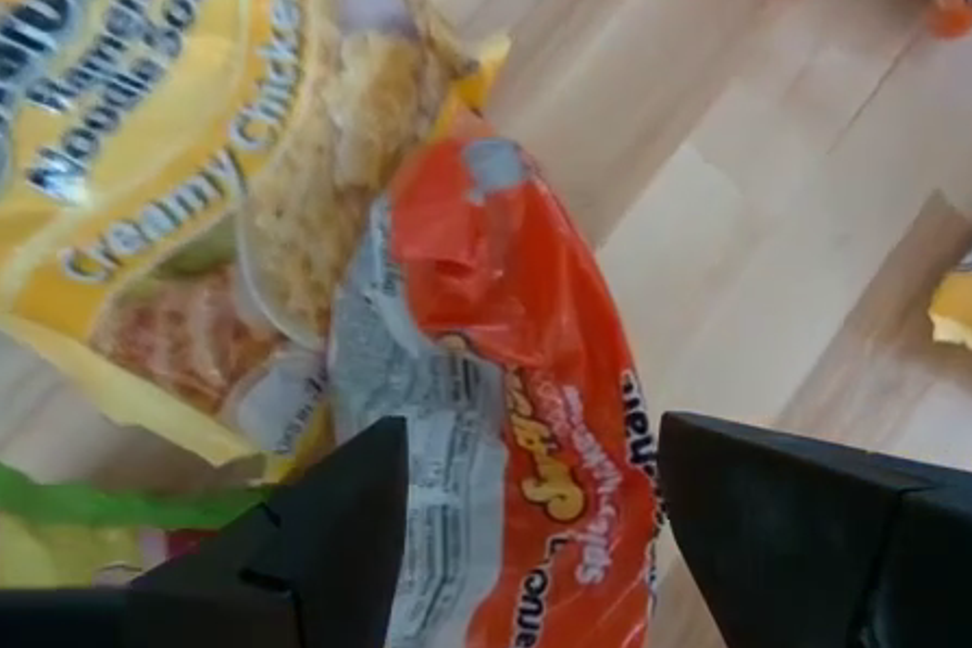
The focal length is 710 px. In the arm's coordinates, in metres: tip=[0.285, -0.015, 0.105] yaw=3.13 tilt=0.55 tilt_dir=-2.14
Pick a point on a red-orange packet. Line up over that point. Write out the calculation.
Red-orange packet: at (516, 429)
Going straight down, the gripper lands at: (484, 441)
Gap right in the picture ≈ 0.006 m
Gap up in the picture ≈ 0.002 m
Picture right, in the arm's axes = (cos(yaw), sin(yaw)) = (cos(3.13), sin(3.13)) = (-1.000, 0.012)
Picture up, in the arm's axes = (-sin(yaw), cos(yaw)) = (-0.012, -1.000)
Move = gap right × picture right + gap up × picture up = 0.006 × (-1.000, 0.012) + 0.002 × (-0.012, -1.000) = (-0.006, -0.002) m
Target = tip + move = (0.285, -0.015) + (-0.006, -0.002) = (0.279, -0.017) m
Distance to move = √((-0.006)² + (-0.002)²) = 0.006 m
Lined up already (within 0.02 m)? 0.006 < 0.02, so yes
